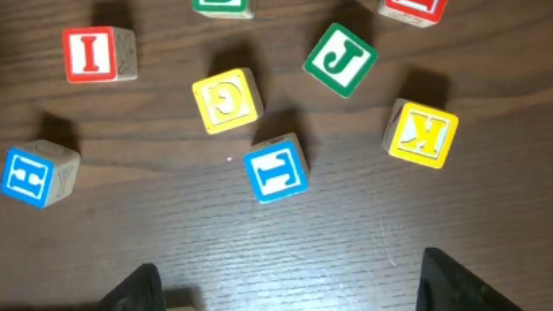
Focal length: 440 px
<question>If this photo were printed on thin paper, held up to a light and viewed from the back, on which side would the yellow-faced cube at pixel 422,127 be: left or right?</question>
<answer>Left</answer>
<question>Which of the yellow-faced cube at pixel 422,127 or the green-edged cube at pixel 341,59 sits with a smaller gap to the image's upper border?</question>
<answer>The green-edged cube</answer>
